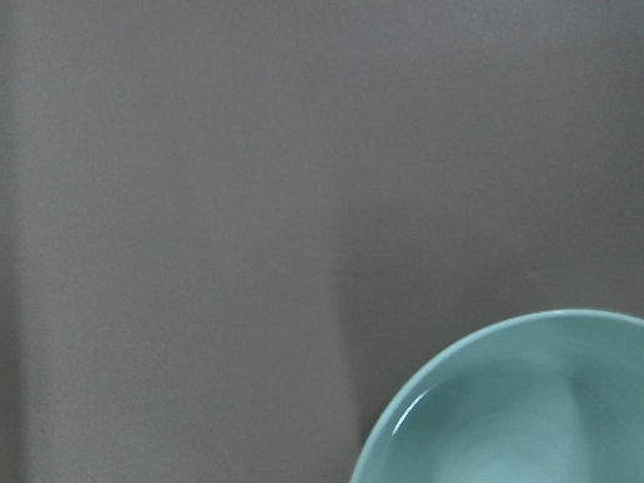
Please verify whether the lens is less than 12 centimetres from pixel (375, 180). No
I'm wondering how far pixel (249, 68) is from pixel (220, 331). Answer in centimetres. Roughly is fine. Number only. 9
Give me the depth of pixel (313, 397). Answer in centimetres. Roughly is fine. Number only. 19
What's the range from the camera to pixel (220, 331)? Answer in centimetres. Roughly is fine. Number only. 19
